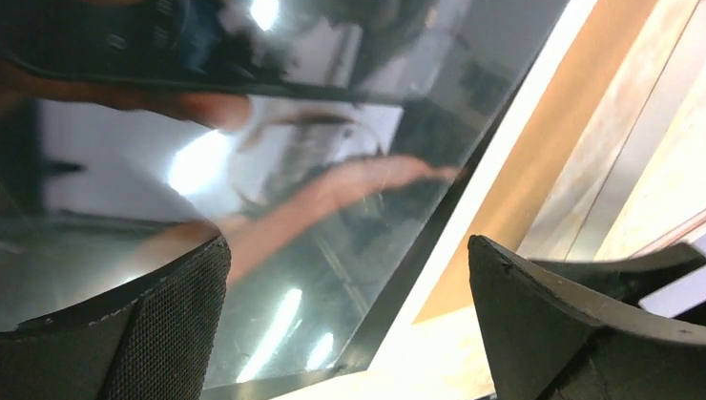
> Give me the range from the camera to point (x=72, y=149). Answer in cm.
10.6cm
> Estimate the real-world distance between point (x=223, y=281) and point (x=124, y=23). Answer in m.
0.085m
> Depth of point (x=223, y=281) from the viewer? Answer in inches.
5.6in
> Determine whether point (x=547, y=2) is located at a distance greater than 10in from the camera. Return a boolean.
false
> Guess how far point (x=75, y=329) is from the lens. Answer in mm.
66mm
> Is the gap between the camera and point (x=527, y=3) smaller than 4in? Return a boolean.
false
